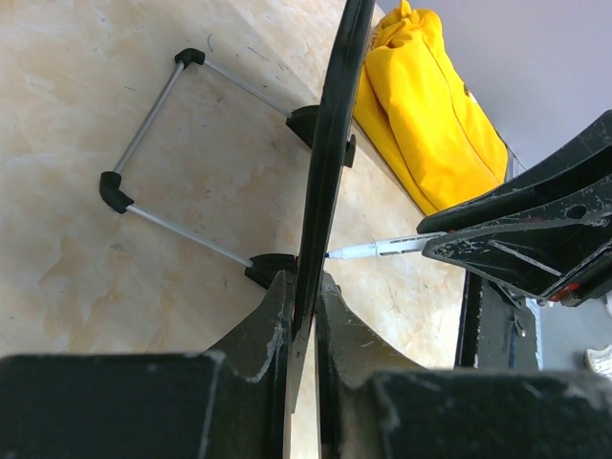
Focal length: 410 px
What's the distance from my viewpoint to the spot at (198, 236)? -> 26.2 cm
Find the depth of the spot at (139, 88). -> 28.1 cm
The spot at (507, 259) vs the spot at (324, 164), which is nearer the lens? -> The spot at (324, 164)
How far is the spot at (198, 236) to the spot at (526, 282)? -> 20.5 cm
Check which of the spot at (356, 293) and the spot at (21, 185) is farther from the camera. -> The spot at (356, 293)
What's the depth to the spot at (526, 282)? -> 25.1 cm
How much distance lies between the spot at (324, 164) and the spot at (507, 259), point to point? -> 19.3 cm
